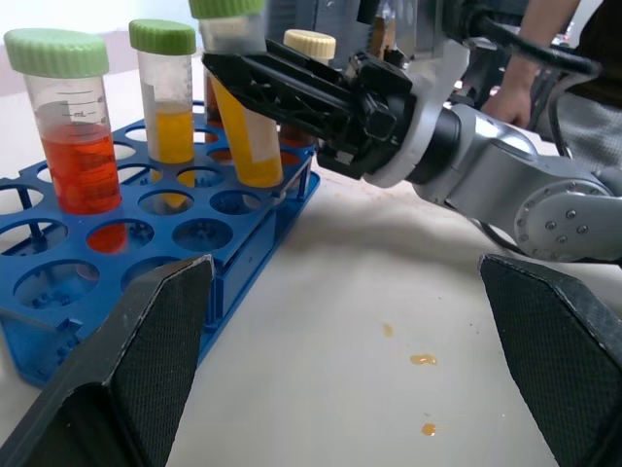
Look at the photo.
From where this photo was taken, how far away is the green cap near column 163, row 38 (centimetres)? It's roughly 19.9 cm from the lens.
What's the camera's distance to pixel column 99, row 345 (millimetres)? It's 60 mm away.
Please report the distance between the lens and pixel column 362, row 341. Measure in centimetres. Maybe 20.1 cm.
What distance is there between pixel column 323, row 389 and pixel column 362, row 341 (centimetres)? Best guess: 3.7 cm.
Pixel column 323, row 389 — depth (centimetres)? Roughly 17.4 cm.
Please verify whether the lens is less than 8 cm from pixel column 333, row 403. no
